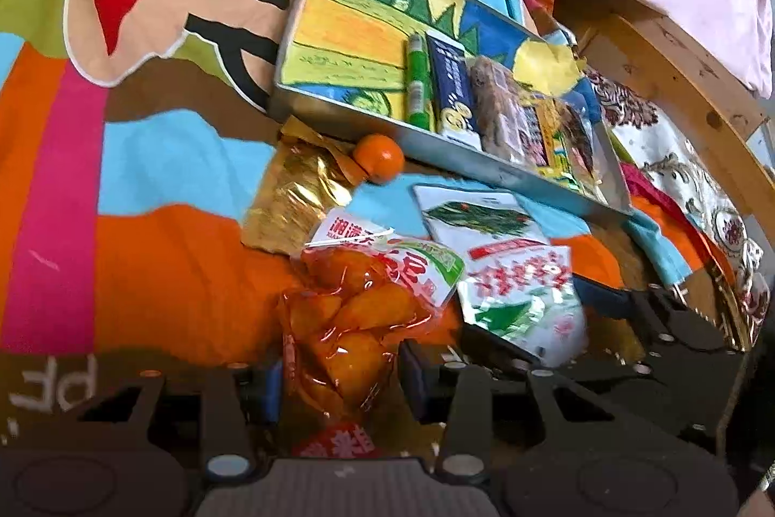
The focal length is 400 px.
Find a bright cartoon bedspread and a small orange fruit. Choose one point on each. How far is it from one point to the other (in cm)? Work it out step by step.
Bright cartoon bedspread: pixel (47, 179), depth ≈ 15.7 cm
Small orange fruit: pixel (378, 158), depth ≈ 24.8 cm
Difference in the image plane ≈ 17.2 cm
Depth difference = 24.8 - 15.7 = 9.1 cm
Straight-line distance = √(difference in the image plane² + depth difference²) = √(17.2² + 9.1²) = 19.5 cm
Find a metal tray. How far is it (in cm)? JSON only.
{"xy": [479, 165], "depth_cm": 28.0}
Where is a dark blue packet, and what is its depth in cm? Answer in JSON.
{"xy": [454, 91], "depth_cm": 32.2}
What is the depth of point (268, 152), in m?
0.227
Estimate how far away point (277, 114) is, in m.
0.246
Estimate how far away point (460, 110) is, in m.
0.309
